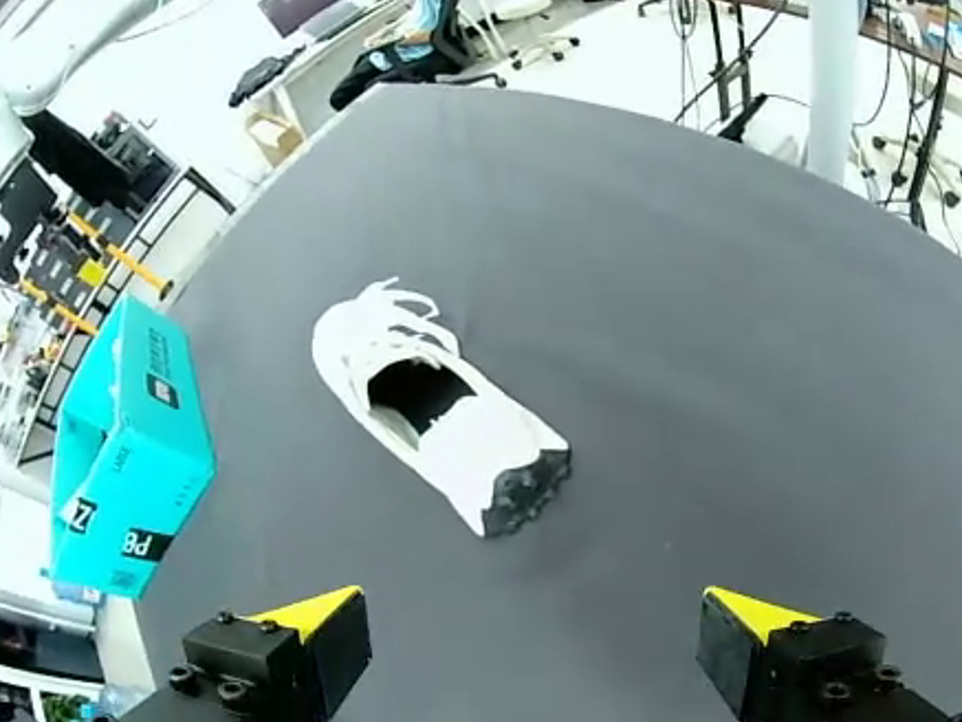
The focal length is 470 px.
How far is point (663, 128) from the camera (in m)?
0.45
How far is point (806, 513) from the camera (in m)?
0.27
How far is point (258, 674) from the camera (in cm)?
6.0
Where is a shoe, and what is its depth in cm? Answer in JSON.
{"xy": [463, 447], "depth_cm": 26.4}
